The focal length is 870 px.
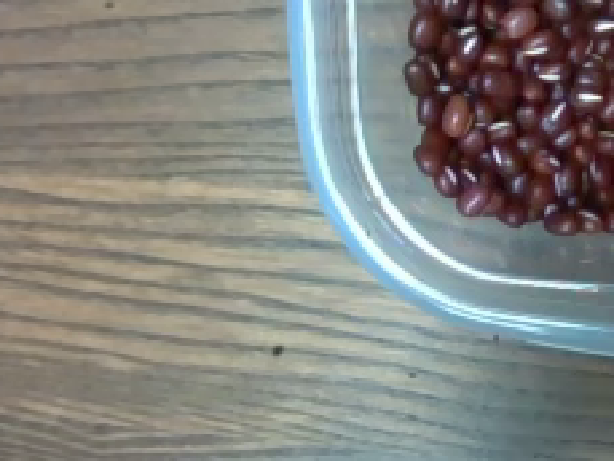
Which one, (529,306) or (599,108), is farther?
(599,108)

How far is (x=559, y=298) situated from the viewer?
14.6 centimetres

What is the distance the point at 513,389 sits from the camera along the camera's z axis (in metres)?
0.220

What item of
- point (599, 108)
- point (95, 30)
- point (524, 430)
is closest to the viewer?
point (599, 108)

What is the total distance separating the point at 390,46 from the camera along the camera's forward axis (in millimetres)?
180

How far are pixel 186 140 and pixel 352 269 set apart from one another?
2.22 inches

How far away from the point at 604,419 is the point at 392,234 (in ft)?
0.321

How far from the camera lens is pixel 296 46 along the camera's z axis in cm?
15.2

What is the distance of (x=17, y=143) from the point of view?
265mm

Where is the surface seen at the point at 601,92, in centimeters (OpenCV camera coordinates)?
(6.1, -2.9, 17.3)

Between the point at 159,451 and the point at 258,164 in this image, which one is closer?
the point at 258,164

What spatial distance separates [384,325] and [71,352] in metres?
0.096

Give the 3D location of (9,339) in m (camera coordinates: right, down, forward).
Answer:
(-0.085, 0.033, 0.275)

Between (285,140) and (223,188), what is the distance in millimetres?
22

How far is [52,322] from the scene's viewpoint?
0.269 m

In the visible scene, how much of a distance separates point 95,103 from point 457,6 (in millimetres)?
118

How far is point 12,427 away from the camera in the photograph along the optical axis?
280 millimetres

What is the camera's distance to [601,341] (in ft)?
0.472

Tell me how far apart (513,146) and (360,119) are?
0.129 feet

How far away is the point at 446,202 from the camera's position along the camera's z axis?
0.187m

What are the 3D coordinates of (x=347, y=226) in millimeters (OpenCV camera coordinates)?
(7, -1, 151)

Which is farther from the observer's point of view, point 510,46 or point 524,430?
point 524,430

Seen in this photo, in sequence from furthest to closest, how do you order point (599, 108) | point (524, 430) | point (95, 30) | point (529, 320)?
point (95, 30), point (524, 430), point (599, 108), point (529, 320)
